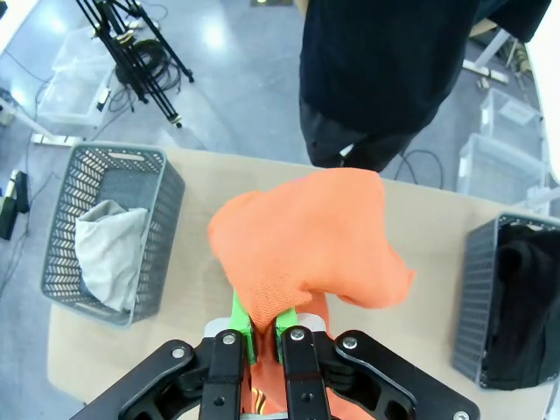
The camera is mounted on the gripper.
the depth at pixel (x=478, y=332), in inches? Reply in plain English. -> Pixel (x=478, y=332) is at a depth of 17.0 in.
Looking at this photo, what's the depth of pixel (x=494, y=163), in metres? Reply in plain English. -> Along the camera's viewing axis, pixel (x=494, y=163) is 1.447 m out.
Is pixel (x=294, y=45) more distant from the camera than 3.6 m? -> no
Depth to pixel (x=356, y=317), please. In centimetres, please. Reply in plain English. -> From the viewpoint of this photo, pixel (x=356, y=317) is 54.6 cm away.
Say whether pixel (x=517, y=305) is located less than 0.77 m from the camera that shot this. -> yes
